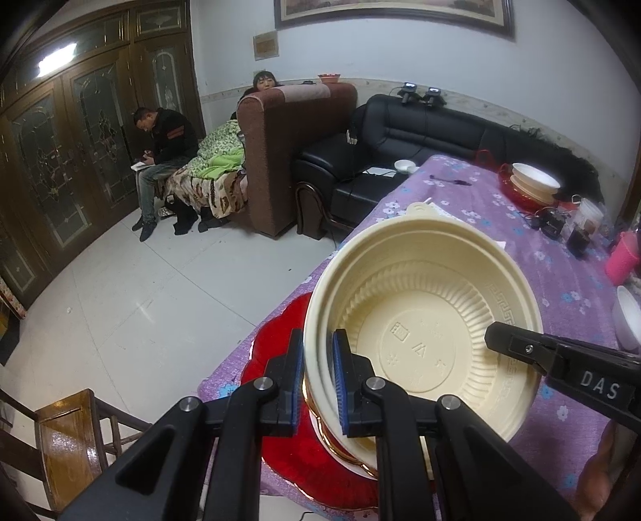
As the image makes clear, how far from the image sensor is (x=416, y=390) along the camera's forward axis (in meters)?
0.13

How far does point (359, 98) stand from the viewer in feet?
5.13

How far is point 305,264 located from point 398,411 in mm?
1378

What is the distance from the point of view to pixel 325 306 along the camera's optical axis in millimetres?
115

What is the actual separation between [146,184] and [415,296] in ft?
7.39

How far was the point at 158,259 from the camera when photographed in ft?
5.01

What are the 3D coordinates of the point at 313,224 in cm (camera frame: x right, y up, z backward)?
(-2.8, 29.0, -151.9)

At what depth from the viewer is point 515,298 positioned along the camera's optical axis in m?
0.12

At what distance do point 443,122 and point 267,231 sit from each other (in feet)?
4.42

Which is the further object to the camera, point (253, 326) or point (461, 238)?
point (253, 326)

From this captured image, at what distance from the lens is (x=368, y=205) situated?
3.875ft

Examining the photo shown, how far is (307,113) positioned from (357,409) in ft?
4.87

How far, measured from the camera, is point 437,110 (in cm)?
119.3

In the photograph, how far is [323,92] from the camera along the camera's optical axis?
122.6 cm

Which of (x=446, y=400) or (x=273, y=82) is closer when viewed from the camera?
(x=446, y=400)

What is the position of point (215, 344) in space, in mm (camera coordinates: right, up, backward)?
(-495, -352, -1086)

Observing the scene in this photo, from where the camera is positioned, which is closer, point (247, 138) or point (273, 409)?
point (273, 409)

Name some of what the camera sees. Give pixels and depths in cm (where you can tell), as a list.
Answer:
- wooden chair (68,441)
- white gold-edged dish (345,453)
- cream plastic bowl (421,321): 14.9 cm
- red gold-rimmed plate (289,441)
